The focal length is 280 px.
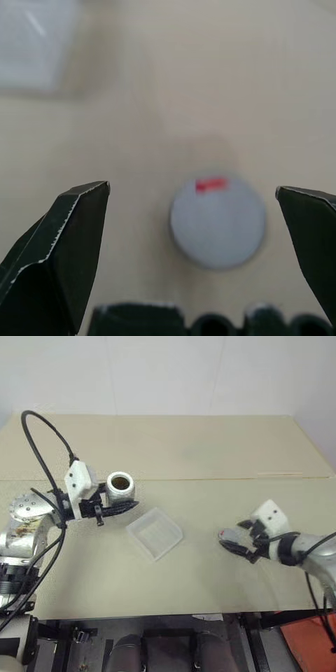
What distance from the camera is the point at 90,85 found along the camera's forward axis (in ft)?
0.54

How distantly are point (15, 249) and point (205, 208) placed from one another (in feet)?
0.29

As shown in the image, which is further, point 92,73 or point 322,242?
point 92,73

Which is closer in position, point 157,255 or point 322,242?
point 322,242

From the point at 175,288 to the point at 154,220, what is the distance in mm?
31

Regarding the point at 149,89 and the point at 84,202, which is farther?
the point at 149,89

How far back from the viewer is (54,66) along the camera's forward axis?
0.17 m

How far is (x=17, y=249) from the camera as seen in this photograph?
6.1cm

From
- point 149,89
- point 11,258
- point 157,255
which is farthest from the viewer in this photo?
point 149,89

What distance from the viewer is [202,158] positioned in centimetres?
14.6

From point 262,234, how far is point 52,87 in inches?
5.53

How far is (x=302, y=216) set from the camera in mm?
85

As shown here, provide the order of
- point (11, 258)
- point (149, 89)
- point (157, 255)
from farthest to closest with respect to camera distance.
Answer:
point (149, 89) → point (157, 255) → point (11, 258)

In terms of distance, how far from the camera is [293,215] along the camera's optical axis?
0.296 feet

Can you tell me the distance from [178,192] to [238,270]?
45mm

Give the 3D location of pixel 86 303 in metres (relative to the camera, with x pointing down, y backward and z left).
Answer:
(0.036, -0.073, 0.021)

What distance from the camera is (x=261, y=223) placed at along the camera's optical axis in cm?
13.1

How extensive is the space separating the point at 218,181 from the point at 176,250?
4.0 cm

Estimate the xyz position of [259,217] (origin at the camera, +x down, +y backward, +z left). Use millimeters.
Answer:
(24, -132, -44)

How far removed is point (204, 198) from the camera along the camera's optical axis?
13.5cm

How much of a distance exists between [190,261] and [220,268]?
0.044ft

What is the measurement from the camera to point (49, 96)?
0.523 feet

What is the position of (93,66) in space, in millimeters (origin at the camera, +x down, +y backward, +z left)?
(-62, -171, 46)
